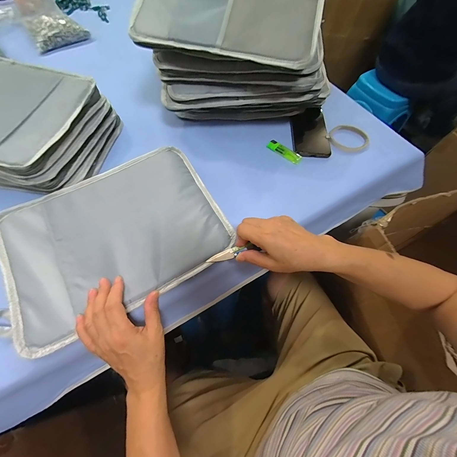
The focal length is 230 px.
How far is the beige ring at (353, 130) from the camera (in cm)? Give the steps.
Endpoints: (330, 130), (365, 148)
Real size ≈ 9.0 cm
Apparent size = sqrt((365 - 330)^2 + (148 - 130)^2) = 39 px
Distance from the camera = focal length * real size / apparent size = 230 * 9.0 / 39 = 53.1 cm
